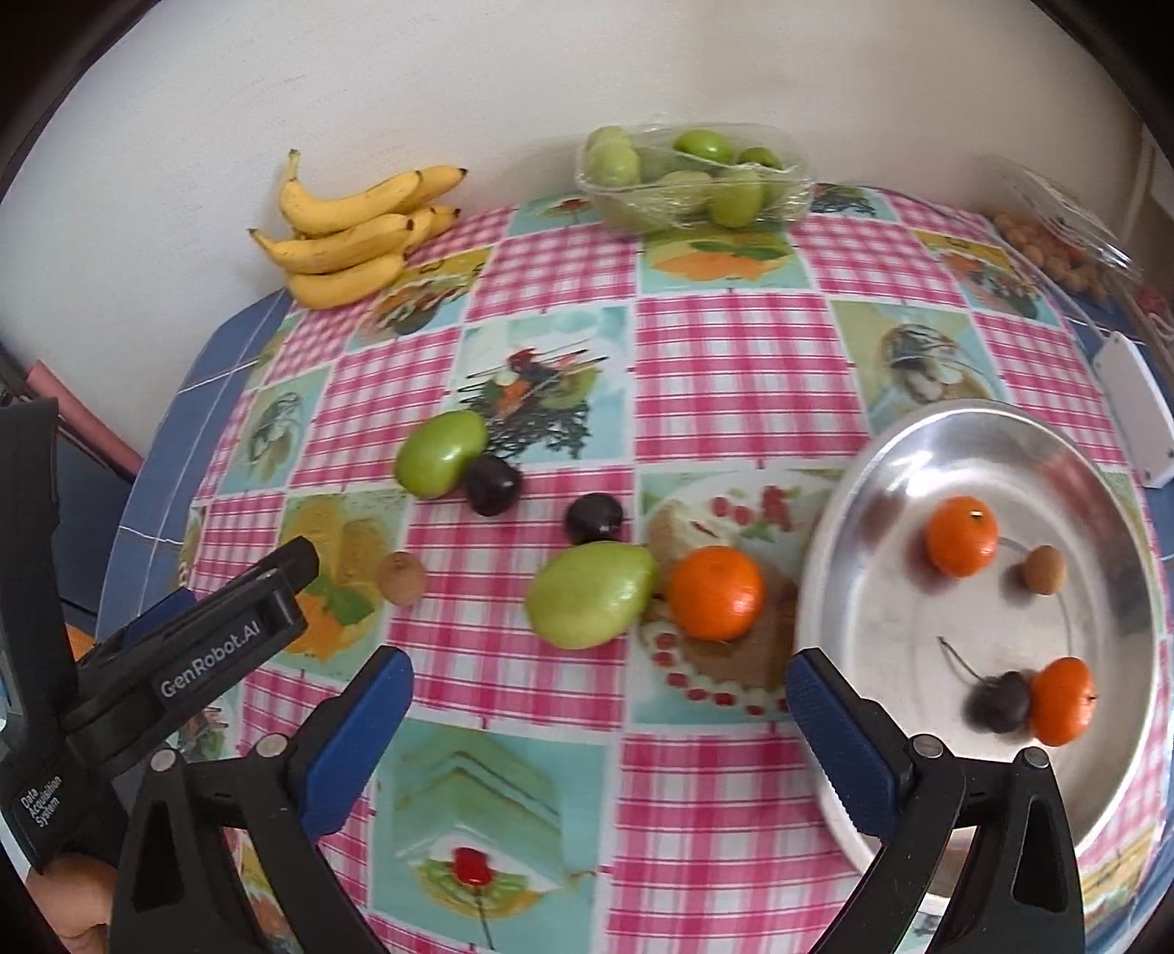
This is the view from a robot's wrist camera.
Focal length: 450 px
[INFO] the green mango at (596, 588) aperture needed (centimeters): 5.3
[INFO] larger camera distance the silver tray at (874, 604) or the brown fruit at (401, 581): brown fruit
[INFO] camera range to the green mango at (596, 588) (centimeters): 16.6
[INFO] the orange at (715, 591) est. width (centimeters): 3.7
